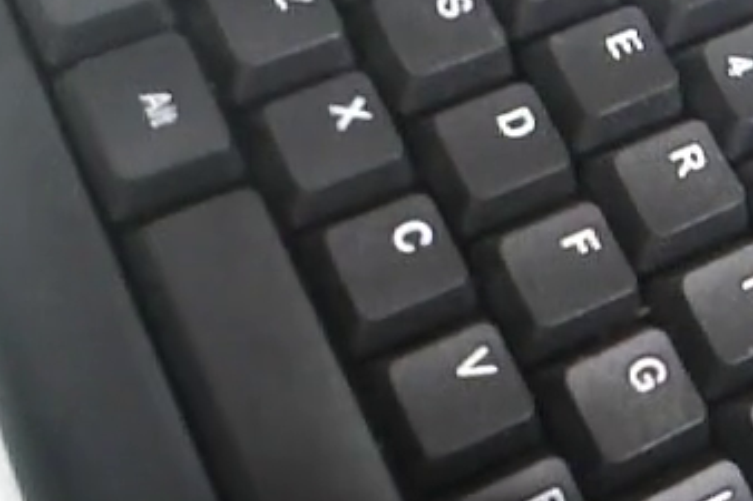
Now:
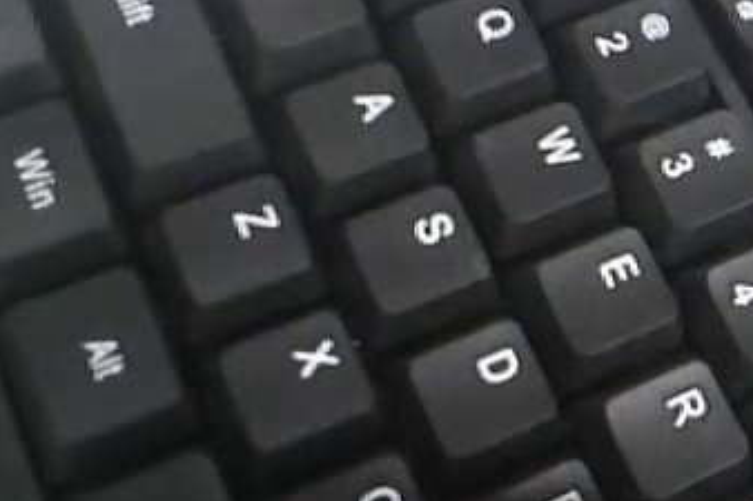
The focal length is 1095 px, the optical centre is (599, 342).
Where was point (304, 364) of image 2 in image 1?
[339, 117]
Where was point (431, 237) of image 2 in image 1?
[451, 12]
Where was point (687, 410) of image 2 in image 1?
[687, 163]
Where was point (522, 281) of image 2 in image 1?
[535, 53]
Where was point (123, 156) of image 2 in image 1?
out of view
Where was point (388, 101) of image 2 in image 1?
out of view
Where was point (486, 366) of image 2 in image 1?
[505, 122]
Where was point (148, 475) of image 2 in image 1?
[201, 208]
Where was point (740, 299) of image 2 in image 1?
[734, 70]
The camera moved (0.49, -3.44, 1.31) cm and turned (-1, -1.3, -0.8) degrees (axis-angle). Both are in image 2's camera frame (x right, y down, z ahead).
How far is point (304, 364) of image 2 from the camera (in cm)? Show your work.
Match in image 1: (339, 117)
Lens distortion: small
Corrected for the turn = (339, 117) rotated by (1, 1.3, 0.8) degrees = (367, 95)
Parallax in y = 95 − 364 = -269 px
Pixels from centre = 95 − 342 = -247 px
Depth = (focal length × move down − pixels from centre × move ahead) / parallax = (1095 × (-3.44) − (-247) × 1.31) / (-269) = (-3766.8 − (-323.57)) / (-269) = -3443.23 / (-269) = 12.8 cm
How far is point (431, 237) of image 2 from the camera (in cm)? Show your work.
Match in image 1: (451, 12)
Lens distortion: small
Corrected for the turn = (451, 12) rotated by (1, 1.3, 0.8) degrees = (480, -10)
Parallax in y = -10 − 237 = -247 px
Pixels from centre = -10 − 342 = -352 px
Depth = (focal length × move down − pixels from centre × move ahead) / parallax = (1095 × (-3.44) − (-352) × 1.31) / (-247) = (-3766.8 − (-461.12)) / (-247) = -3305.68 / (-247) = 13.4 cm
